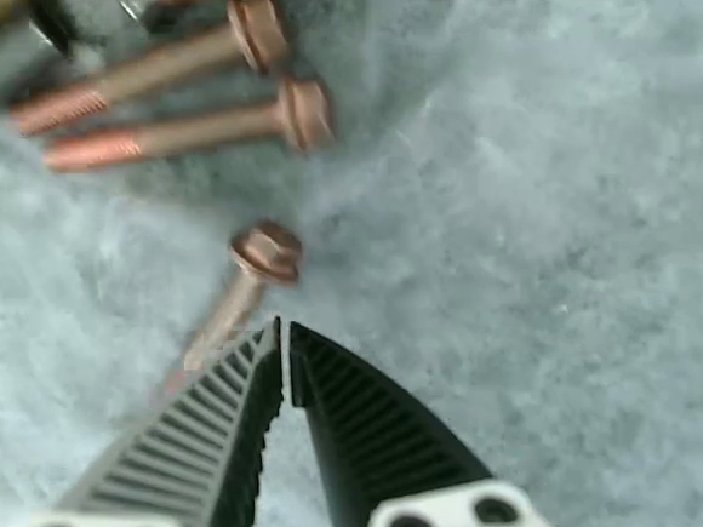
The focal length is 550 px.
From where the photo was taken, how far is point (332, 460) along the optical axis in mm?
93

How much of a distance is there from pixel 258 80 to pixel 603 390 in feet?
0.409

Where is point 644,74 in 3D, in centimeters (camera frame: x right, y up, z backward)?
(7.0, 4.5, -13.4)

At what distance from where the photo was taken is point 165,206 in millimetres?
152

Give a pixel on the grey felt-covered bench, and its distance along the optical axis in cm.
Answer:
[533, 200], 14.2 cm

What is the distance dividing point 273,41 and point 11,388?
135mm

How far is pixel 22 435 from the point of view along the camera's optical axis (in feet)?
0.570

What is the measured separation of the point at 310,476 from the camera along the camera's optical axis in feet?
0.542

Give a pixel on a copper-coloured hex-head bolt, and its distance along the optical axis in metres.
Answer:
(264, 255), 0.145 metres

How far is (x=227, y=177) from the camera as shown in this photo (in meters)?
0.147

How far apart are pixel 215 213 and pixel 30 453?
0.103 metres

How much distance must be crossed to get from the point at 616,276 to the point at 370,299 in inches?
2.54

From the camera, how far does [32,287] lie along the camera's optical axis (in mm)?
162

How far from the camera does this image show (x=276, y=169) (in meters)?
0.145

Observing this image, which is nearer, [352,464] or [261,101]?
[352,464]

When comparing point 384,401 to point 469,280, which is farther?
point 469,280

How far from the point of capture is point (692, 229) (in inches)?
5.55

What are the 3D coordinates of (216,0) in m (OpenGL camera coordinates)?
(-0.033, 0.065, -0.136)
